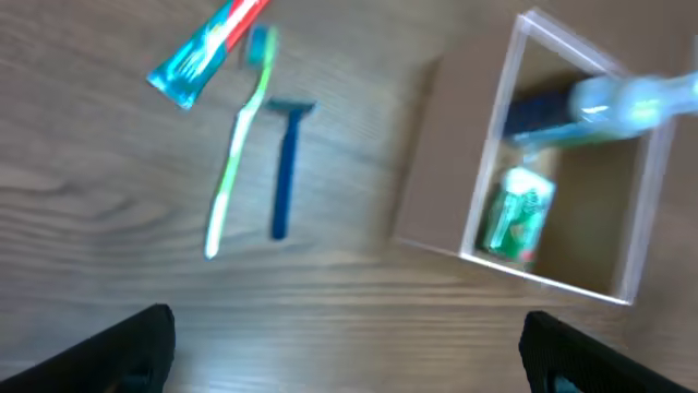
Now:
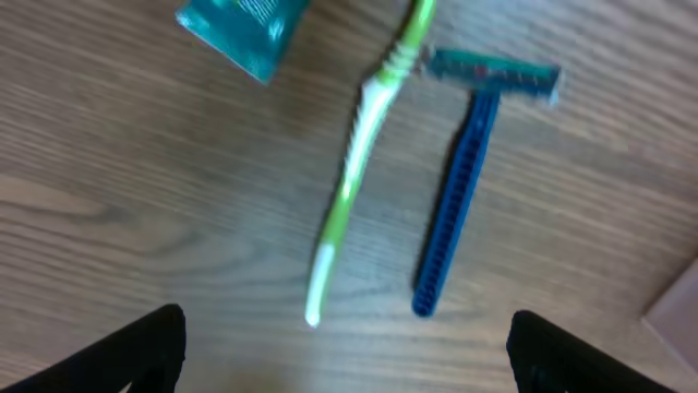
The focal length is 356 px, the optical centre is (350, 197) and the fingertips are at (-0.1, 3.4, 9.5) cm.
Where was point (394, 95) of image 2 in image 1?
[253, 118]
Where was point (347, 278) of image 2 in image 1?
[231, 225]
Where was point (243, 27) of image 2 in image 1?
[181, 82]
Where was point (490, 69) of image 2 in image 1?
[292, 103]
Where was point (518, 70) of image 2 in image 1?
[303, 104]
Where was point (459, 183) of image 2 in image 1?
[289, 162]
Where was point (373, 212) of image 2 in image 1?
[245, 181]
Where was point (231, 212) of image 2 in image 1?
[157, 186]
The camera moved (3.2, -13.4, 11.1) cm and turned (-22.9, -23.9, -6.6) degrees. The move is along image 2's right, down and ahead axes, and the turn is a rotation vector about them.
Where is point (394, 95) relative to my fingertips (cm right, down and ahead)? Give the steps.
Same point in image 1: (253, 118)
Lens distortion: small
Without the rotation = (253, 118) rotated by (22.9, 23.9, 6.6) degrees = (423, -58)
Parallax in y = -58 - 95 = -153 px
Pixels from centre = -58 - 197 = -255 px
Depth = (focal length * move down - pixels from centre * move ahead) / parallax = (356 * (-13.4) - (-255) * 11.1) / (-153) = (-4770.4 - (-2830.5)) / (-153) = -1939.9 / (-153) = 12.7 cm
Right of the camera = (x - centre x) * depth / focal length = (394 - 350) * 12.7 / 356 = 1.6 cm
Down from the camera = (y - centre y) * depth / focal length = (95 - 197) * 12.7 / 356 = -3.6 cm
Offset = (right, down, depth) - fingertips = (1.6, -3.6, 12.7) - (-0.1, 3.4, 9.5) = (1.7, -7.0, 3.2) cm
Between the fingers? no
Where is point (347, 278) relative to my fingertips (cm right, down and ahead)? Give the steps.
Same point in image 1: (231, 225)
Lens distortion: small
Without the rotation = (231, 225) rotated by (22.9, 23.9, 6.6) degrees = (389, 73)
Parallax in y = 73 - 278 = -205 px
Pixels from centre = 73 - 197 = -124 px
Depth = (focal length * move down - pixels from centre * move ahead) / parallax = (356 * (-13.4) - (-124) * 11.1) / (-205) = (-4770.4 - (-1376.4)) / (-205) = -3394 / (-205) = 16.6 cm
Right of the camera = (x - centre x) * depth / focal length = (347 - 350) * 16.6 / 356 = -0.1 cm
Down from the camera = (y - centre y) * depth / focal length = (278 - 197) * 16.6 / 356 = 3.8 cm
Offset = (right, down, depth) - fingertips = (-0.1, 3.8, 16.6) - (-0.1, 3.4, 9.5) = (0.0, 0.4, 7.1) cm
Between the fingers? no
